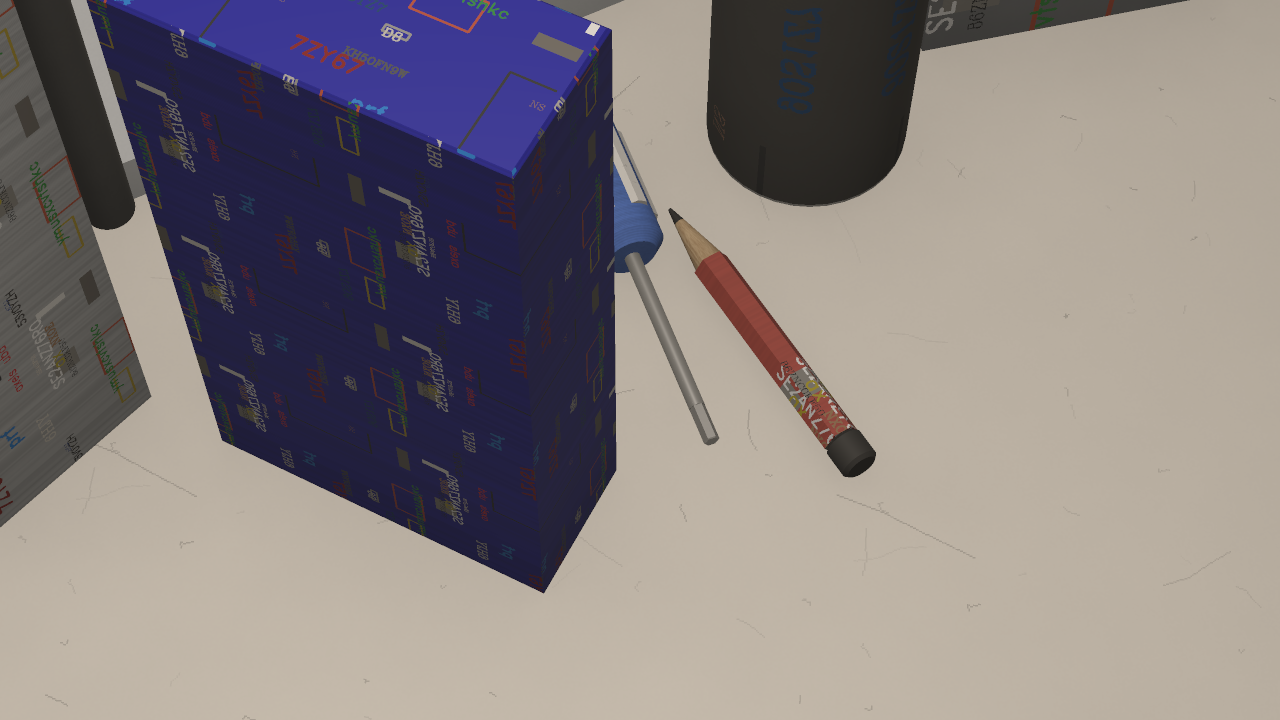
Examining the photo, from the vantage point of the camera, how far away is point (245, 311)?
1.706 ft

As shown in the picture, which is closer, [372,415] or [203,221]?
[203,221]

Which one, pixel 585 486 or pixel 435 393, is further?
pixel 585 486

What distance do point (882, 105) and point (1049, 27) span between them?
3.47 inches

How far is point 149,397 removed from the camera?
59.5 centimetres

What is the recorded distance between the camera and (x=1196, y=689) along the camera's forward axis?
0.557 m

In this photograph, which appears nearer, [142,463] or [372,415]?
[372,415]

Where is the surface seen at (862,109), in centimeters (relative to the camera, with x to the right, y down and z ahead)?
(5.5, -6.2, 58.8)

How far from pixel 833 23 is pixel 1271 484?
15.7cm

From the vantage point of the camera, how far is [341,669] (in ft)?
1.834

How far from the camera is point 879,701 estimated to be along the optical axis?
555 mm

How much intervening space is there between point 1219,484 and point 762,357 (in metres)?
0.116

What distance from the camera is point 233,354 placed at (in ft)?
1.779

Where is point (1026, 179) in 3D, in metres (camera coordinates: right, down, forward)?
(0.102, -0.048, 0.631)

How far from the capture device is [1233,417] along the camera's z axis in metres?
0.594

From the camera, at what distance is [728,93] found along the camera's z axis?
599mm

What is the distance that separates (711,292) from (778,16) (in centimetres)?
8.1

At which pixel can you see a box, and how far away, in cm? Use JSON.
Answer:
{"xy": [392, 248], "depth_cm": 46.3}
